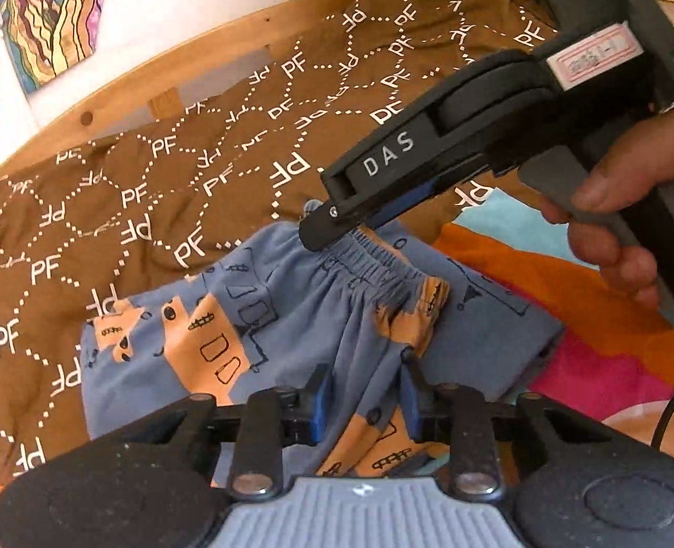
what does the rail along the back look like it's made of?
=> wood
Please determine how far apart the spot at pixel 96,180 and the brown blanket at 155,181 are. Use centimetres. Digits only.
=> 7.9
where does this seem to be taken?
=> on a bed
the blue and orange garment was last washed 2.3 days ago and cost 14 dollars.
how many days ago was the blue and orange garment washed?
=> 2.3 days ago
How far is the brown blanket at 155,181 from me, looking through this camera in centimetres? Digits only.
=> 39.0
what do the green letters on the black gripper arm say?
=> they're white, not green, and say das
